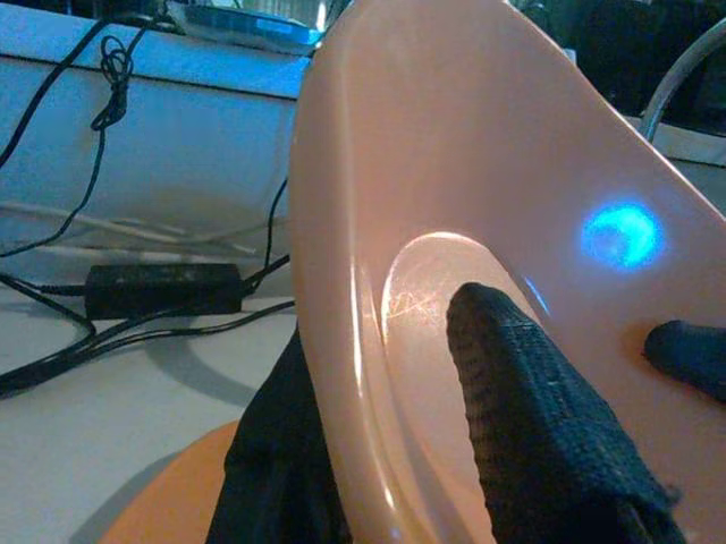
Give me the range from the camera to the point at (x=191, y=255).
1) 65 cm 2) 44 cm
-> 2)
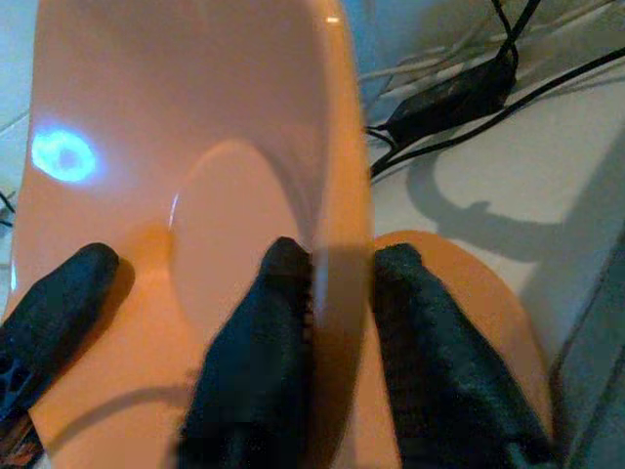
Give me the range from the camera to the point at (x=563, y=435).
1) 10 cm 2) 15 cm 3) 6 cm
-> 2)
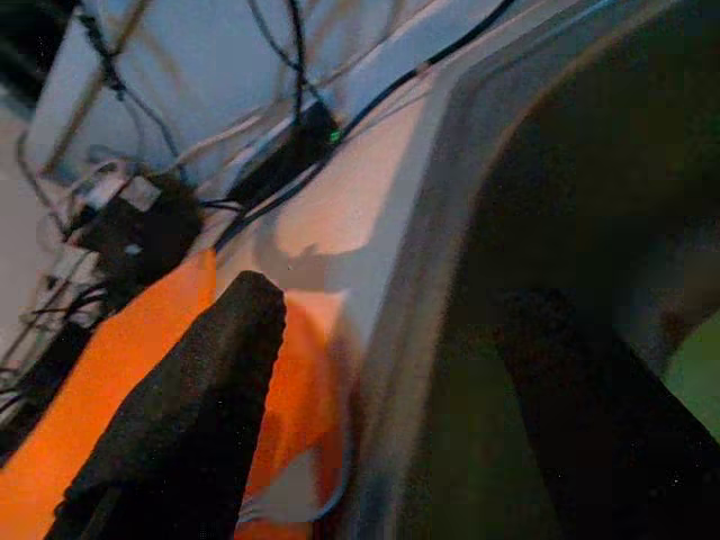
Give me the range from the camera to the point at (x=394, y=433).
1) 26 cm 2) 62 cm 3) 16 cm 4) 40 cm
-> 3)
